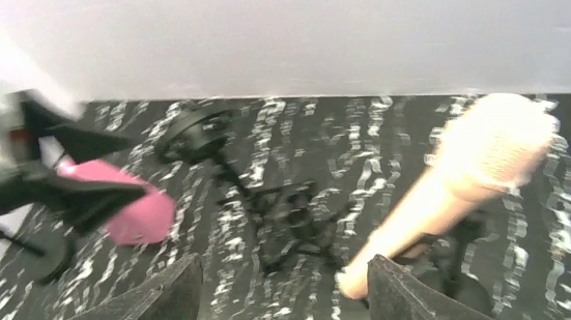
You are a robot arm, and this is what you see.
Quick one: fingertip distance to the microphone?
About 135 mm
